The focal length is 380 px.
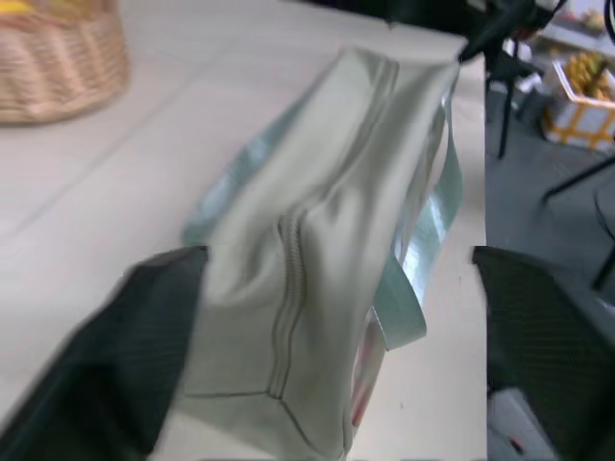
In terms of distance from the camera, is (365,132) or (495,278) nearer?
(495,278)

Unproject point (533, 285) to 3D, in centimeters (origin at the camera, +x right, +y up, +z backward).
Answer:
(4.6, -1.1, -7.7)

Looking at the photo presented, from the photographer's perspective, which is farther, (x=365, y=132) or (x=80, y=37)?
(x=80, y=37)

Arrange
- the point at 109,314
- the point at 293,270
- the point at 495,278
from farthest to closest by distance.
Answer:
the point at 293,270 > the point at 495,278 > the point at 109,314

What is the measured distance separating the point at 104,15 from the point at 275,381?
41.8 cm

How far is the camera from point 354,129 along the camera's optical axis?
0.649 ft

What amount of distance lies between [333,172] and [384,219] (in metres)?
0.05

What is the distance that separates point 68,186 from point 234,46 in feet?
1.11

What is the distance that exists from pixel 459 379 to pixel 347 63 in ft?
0.73

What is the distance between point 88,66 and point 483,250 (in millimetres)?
428

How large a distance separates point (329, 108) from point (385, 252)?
0.342ft

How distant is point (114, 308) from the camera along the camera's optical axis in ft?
0.21

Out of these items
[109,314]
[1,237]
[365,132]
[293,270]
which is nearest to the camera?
[109,314]

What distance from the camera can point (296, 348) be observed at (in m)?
0.14

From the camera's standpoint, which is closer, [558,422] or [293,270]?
[558,422]

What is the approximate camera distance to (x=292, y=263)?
0.13 meters

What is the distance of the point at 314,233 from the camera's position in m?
0.13

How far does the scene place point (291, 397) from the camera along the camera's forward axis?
146 millimetres

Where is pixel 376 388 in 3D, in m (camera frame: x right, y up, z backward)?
(0.045, -0.104, -0.248)

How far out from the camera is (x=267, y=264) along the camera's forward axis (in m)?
0.13

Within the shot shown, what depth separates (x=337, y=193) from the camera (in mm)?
143

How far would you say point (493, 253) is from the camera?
0.315 ft

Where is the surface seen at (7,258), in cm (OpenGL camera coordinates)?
(-23.0, -2.2, -28.6)
